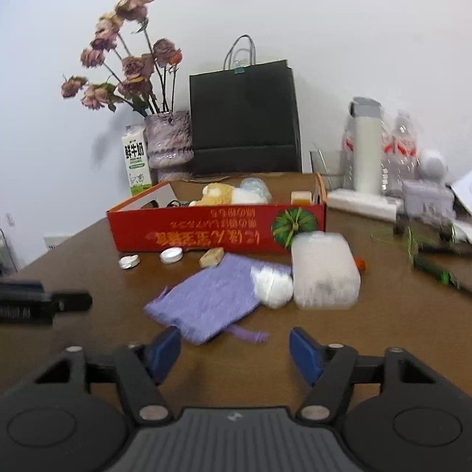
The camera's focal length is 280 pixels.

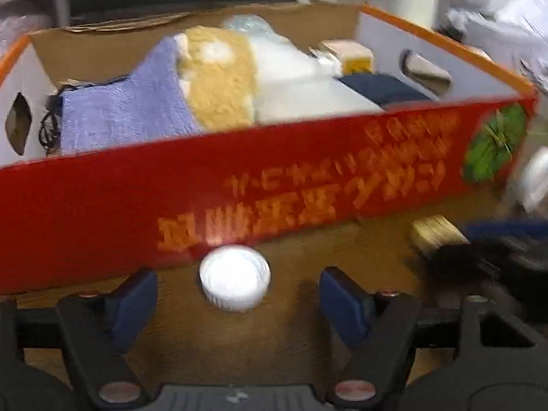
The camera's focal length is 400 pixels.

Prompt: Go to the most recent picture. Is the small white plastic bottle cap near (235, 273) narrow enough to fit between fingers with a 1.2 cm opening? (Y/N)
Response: N.

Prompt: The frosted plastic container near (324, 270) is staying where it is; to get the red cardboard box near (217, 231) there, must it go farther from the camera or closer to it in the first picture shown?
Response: Closer.

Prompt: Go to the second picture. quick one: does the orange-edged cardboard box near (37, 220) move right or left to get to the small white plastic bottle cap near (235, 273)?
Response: Right.

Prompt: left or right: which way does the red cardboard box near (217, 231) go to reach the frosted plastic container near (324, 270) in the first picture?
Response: Right.

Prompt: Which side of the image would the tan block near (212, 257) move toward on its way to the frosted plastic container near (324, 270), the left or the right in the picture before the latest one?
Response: Right.

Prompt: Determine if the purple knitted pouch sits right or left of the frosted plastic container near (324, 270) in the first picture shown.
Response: Left.

